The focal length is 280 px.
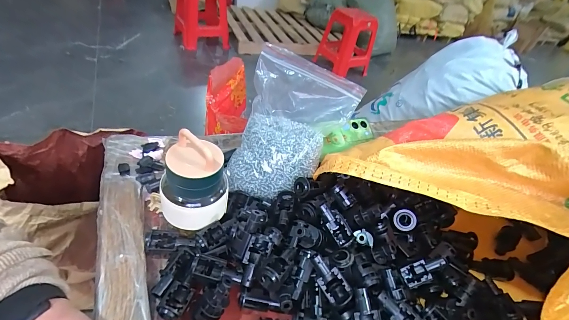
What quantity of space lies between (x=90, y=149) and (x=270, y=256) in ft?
2.071

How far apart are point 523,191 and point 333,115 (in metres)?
0.245

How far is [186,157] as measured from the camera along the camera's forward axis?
30.2cm

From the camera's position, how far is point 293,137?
0.381 m

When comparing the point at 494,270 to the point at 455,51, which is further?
the point at 455,51

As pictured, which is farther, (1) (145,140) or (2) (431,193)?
(1) (145,140)

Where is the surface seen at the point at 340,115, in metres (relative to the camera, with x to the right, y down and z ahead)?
(0.082, -0.065, 0.413)

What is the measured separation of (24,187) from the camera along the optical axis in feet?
2.067

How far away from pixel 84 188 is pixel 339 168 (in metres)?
0.724

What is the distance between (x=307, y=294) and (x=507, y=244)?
1.141ft

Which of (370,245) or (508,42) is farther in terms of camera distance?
(508,42)

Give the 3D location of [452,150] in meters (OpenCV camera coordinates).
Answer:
(0.192, -0.011, 0.321)

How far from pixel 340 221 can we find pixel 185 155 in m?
0.191

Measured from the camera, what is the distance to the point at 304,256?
12.21 inches

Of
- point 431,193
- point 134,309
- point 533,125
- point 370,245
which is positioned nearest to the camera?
point 134,309

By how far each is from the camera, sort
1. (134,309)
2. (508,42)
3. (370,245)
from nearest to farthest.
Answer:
1. (134,309)
2. (370,245)
3. (508,42)

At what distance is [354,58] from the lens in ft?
8.057

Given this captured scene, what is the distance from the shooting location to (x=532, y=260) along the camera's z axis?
0.418 meters

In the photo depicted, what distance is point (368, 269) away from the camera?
29.7cm

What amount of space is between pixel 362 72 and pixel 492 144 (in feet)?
7.830

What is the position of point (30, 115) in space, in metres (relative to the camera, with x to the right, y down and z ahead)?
(-1.402, -0.248, 1.554)

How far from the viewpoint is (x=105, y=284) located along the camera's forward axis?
0.283 metres

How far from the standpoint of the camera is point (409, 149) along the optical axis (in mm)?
340
